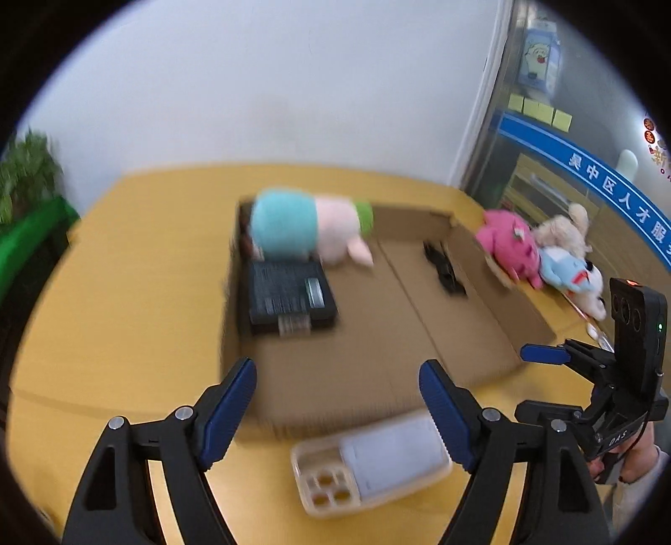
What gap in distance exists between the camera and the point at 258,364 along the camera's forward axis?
26.6 cm

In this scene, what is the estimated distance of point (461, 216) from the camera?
756mm

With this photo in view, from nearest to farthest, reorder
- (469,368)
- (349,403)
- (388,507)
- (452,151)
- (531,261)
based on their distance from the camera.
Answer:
1. (388,507)
2. (349,403)
3. (469,368)
4. (531,261)
5. (452,151)

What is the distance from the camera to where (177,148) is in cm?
62.2

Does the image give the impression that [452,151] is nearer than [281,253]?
No

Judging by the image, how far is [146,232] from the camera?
0.396 m

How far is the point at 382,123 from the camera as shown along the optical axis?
768mm

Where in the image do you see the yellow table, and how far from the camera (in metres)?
(125,293), 0.290 metres

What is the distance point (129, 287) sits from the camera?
0.300m

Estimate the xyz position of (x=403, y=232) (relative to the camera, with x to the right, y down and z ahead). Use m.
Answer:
(0.136, -0.113, 0.506)

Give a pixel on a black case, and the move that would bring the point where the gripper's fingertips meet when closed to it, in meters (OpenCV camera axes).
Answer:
(289, 294), offset (-0.053, -0.028, 0.161)

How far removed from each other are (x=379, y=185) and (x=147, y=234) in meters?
0.668

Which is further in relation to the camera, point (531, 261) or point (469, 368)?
point (531, 261)

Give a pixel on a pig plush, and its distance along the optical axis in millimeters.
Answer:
(310, 224), 341 millimeters

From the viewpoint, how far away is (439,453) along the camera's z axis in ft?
0.683

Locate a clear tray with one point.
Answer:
[368, 465]

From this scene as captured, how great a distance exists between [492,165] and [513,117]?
0.848 feet

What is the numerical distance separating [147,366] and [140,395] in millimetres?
39

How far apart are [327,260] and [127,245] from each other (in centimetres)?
38.2

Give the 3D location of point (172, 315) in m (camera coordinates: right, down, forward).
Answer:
(-0.216, 0.036, 0.289)

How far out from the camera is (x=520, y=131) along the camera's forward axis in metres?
0.689
